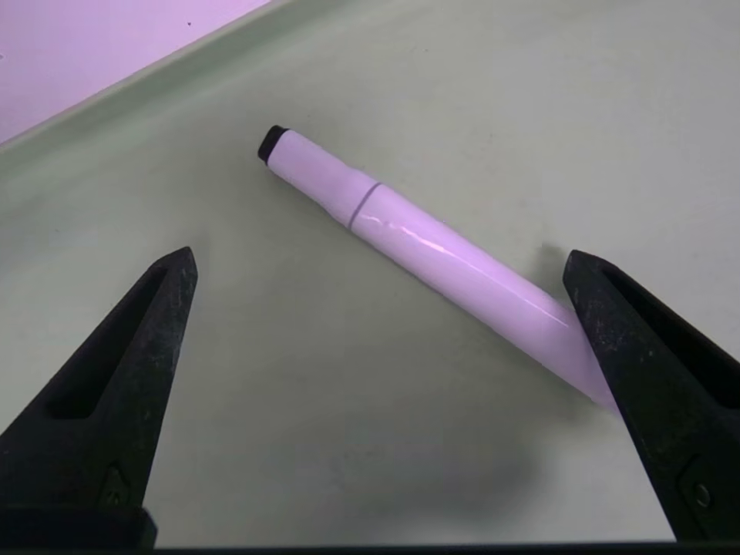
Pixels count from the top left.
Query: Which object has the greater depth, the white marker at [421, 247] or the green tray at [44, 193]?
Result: the green tray
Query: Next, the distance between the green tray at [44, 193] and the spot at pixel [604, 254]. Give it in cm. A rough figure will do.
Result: 19 centimetres
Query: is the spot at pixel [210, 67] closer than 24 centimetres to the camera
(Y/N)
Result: Y
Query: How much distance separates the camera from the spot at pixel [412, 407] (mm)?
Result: 144 millimetres
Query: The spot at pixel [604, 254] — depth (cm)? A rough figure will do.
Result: 14 centimetres
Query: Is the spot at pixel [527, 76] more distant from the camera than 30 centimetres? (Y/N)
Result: N
